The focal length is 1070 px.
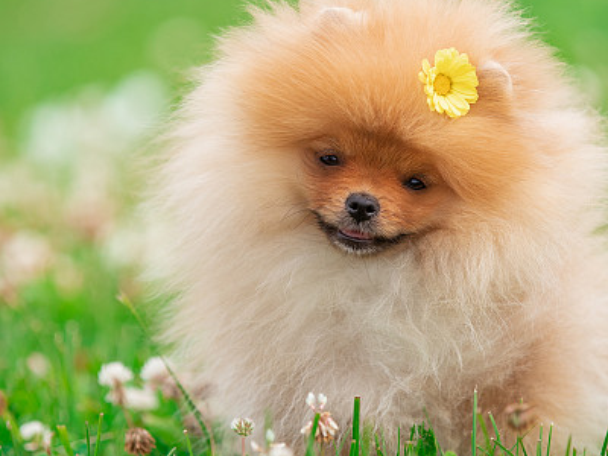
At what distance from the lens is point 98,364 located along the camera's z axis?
369 centimetres

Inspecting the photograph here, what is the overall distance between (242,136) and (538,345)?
87cm

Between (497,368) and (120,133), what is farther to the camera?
(120,133)

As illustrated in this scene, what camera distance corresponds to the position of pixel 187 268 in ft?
9.09

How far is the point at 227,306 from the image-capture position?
266 centimetres

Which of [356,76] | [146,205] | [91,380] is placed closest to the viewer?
[356,76]

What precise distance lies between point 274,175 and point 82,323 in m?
1.91

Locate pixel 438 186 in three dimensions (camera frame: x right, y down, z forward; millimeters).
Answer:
(307, -96, 2434)

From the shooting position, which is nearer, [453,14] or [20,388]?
[453,14]

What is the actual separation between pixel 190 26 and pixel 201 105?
629 centimetres

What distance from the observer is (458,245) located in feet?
8.07

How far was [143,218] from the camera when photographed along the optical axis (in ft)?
10.3

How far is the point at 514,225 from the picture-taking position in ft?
8.05

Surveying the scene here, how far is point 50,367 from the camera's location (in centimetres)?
356

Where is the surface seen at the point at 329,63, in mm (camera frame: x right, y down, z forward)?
(56, -370, 2389)

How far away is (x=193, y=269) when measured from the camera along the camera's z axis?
2.74m

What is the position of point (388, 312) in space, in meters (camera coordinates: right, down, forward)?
(0.20, 0.20, 2.50)

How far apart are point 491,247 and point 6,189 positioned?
3785mm

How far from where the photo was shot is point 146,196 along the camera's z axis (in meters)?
3.07

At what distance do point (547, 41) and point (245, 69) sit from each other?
34.9 inches

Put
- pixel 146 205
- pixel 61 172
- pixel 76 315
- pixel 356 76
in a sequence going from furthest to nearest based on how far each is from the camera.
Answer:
pixel 61 172
pixel 76 315
pixel 146 205
pixel 356 76

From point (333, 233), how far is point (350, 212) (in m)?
0.12
